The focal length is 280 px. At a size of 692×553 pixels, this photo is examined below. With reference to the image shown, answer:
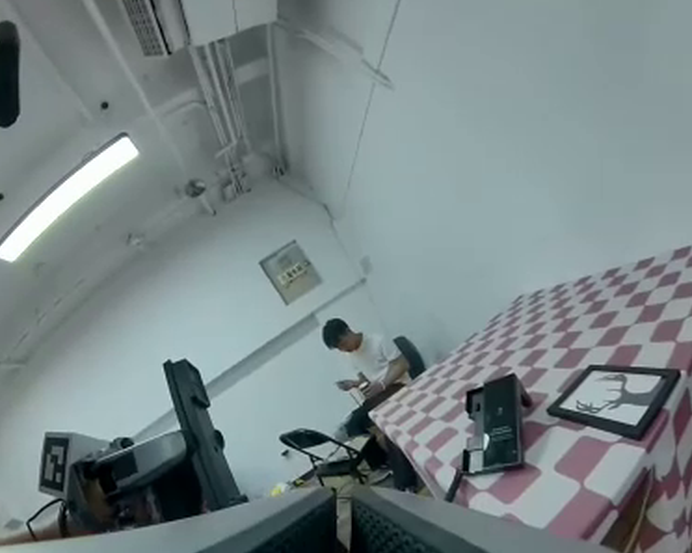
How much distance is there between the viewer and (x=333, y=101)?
1909mm

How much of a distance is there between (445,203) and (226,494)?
1.645m

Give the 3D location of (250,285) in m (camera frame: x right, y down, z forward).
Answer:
(-1.012, 0.075, 2.914)

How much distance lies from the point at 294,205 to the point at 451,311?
2106 mm

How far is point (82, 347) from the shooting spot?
7.982 ft

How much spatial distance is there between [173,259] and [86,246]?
3.028ft

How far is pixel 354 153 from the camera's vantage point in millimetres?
2093

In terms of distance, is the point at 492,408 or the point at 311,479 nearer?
the point at 492,408

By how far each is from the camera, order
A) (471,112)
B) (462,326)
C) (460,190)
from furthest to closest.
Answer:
(462,326) → (460,190) → (471,112)

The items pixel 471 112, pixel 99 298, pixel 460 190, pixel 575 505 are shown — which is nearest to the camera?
pixel 575 505

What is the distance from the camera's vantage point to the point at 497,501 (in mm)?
310

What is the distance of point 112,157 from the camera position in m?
1.512

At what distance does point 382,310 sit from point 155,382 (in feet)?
8.462

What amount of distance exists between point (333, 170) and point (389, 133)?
947 mm

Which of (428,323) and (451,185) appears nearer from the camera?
(451,185)

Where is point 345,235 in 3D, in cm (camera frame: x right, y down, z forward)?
(-1.0, -44.0, 306.8)

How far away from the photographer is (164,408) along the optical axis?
2.397m

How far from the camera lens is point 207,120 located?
7.462ft

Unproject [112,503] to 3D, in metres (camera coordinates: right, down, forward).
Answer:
(-0.221, 0.195, 0.157)

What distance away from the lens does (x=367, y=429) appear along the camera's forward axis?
6.699ft

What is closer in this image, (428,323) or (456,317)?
(456,317)

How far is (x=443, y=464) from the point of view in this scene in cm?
48.6

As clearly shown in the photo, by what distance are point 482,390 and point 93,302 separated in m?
3.805
